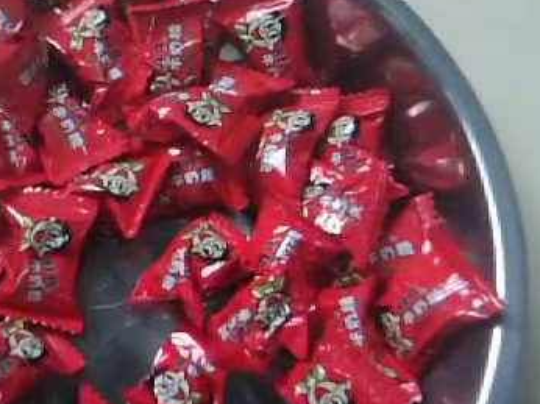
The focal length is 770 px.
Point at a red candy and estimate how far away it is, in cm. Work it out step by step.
Pixel: (50, 222)
Opposite edges: (33, 320), (56, 192)
Span in pixels = sqrt((56 - 33)^2 + (320 - 192)^2) = 130 px
True span ≈ 3.9 cm
Depth = focal length * true span / span in pixels = 770 * 3.9 / 130 = 23.1 cm
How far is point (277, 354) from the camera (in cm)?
21.8
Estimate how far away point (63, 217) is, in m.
0.229
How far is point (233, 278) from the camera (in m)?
0.229
